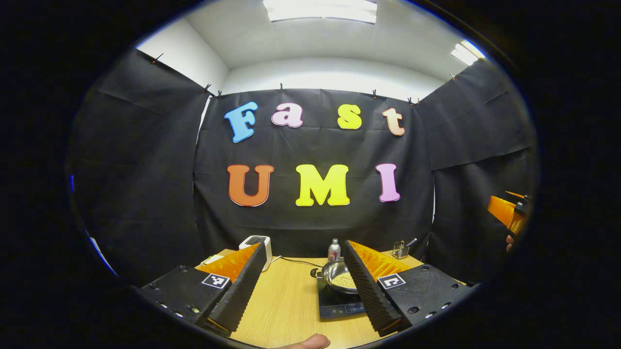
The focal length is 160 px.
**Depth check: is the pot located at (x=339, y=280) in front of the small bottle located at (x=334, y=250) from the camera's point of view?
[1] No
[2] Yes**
[2]

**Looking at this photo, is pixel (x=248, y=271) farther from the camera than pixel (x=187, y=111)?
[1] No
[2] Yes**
[1]

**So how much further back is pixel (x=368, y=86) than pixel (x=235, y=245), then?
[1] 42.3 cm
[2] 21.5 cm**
[1]

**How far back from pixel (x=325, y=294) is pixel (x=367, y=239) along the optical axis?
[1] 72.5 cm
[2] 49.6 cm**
[2]

